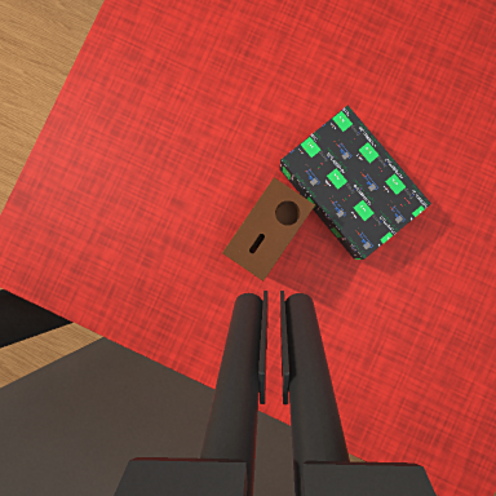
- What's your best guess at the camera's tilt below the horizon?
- 85 degrees
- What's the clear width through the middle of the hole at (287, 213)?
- 29 mm
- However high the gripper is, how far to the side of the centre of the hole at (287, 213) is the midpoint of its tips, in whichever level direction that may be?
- 71 mm
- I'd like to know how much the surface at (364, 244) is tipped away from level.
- 0 degrees
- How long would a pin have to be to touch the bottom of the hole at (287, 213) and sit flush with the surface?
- 24 mm
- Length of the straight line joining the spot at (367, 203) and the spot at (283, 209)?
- 107 mm
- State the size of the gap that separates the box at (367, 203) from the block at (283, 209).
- 11 mm
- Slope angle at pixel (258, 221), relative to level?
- 0 degrees
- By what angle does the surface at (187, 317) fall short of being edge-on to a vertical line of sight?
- 90 degrees
